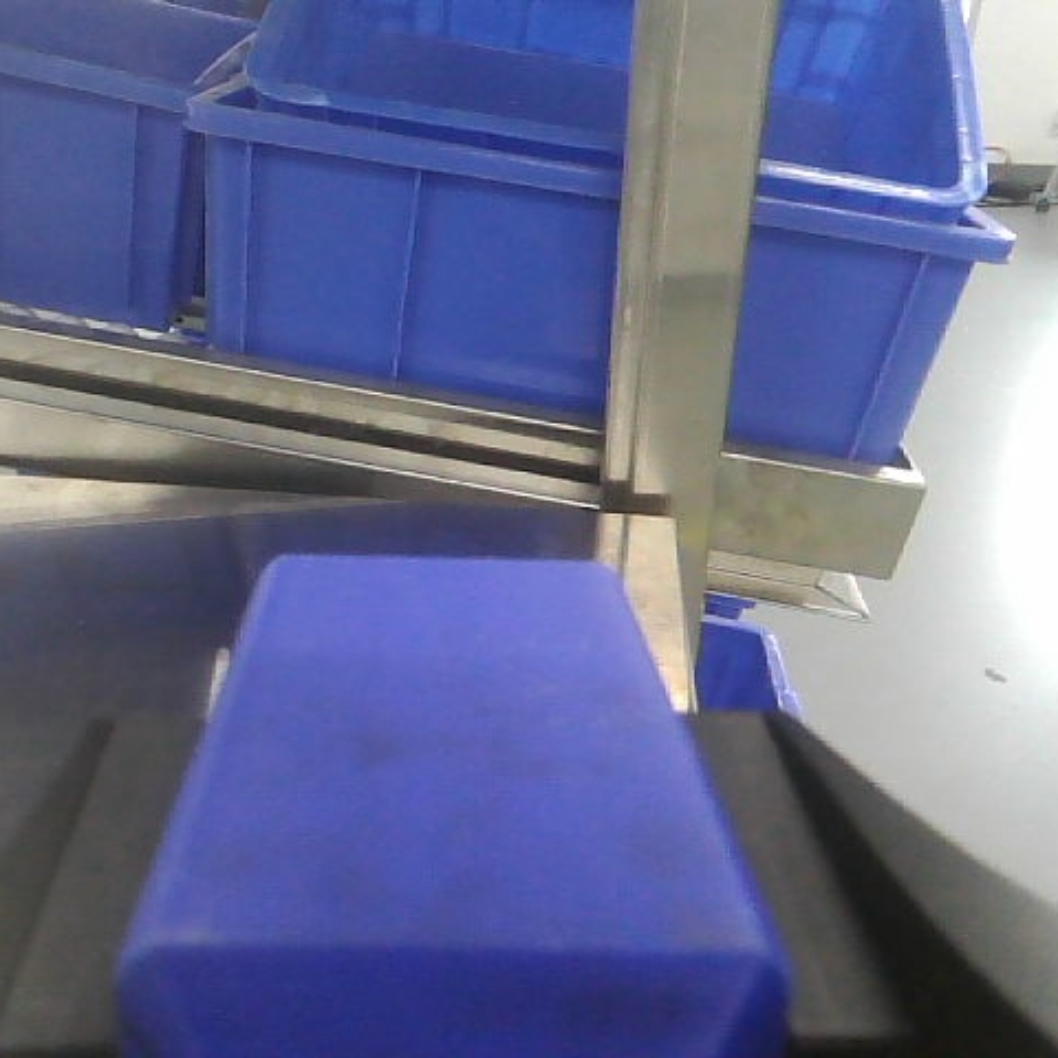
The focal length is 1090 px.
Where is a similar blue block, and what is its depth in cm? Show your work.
Location: (450, 843)
Endpoints: (177, 807), (717, 807)
Apparent size = 717 - 177 = 540 px
Physical size ≈ 4.1 cm
Distance = focal length · physical size / apparent size = 1090 · 4.1 / 540 = 8.3 cm
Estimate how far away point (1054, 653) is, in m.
1.683
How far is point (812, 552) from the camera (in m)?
0.647
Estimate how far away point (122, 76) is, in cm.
65.8
